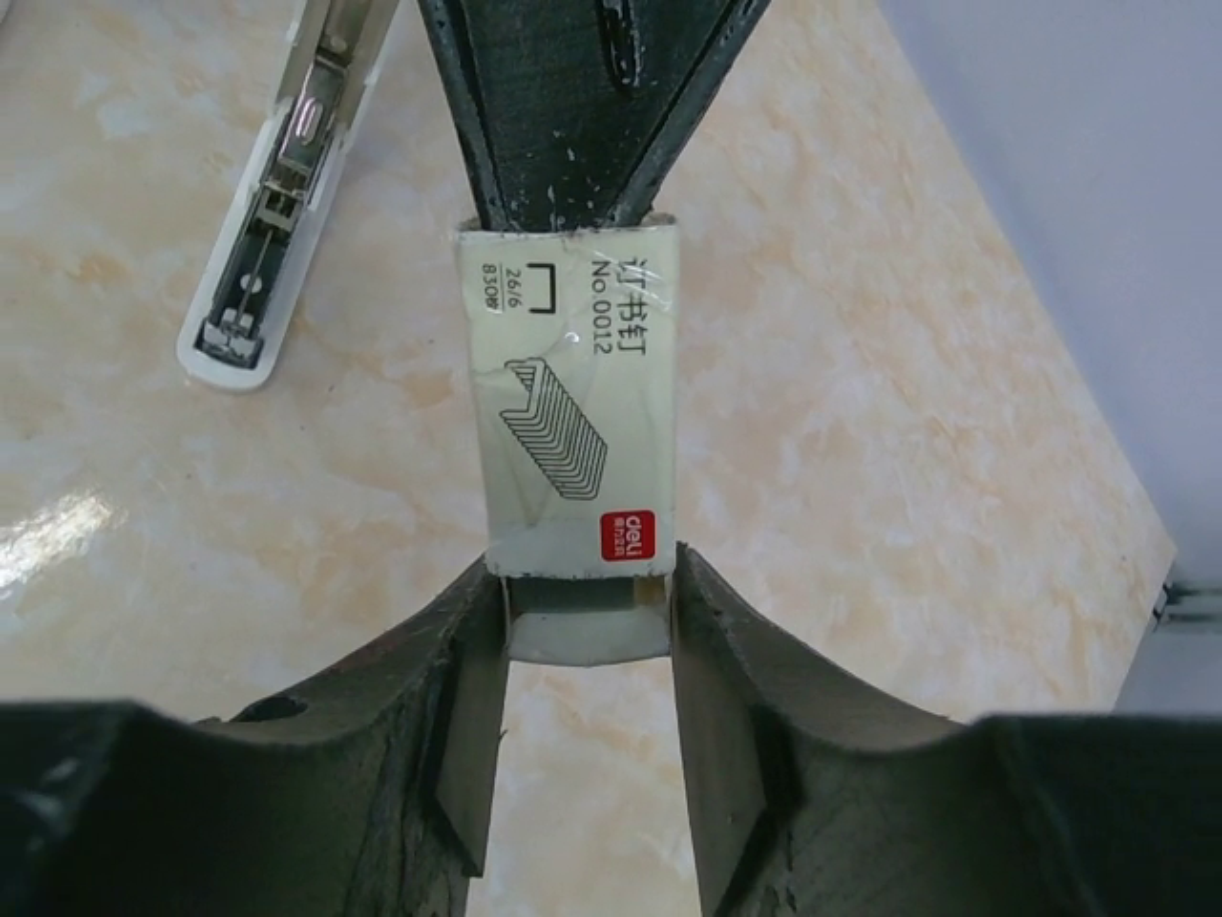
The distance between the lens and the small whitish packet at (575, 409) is 112 mm.
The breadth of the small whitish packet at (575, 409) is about 30 mm.
